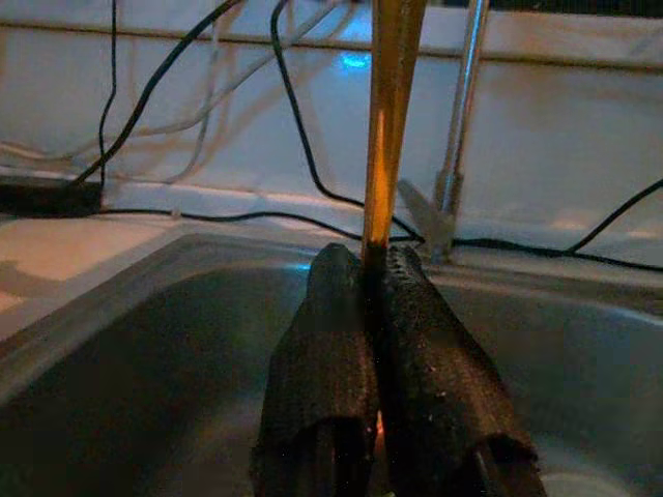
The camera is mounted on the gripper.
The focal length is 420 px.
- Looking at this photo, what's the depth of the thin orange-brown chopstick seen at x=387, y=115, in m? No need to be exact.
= 0.07
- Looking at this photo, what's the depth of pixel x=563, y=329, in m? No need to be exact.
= 0.37
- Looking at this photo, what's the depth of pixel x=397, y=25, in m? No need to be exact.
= 0.06
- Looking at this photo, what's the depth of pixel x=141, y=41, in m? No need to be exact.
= 0.43
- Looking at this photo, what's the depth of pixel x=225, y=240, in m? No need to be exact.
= 0.42
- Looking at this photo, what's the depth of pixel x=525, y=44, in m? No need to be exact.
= 0.38
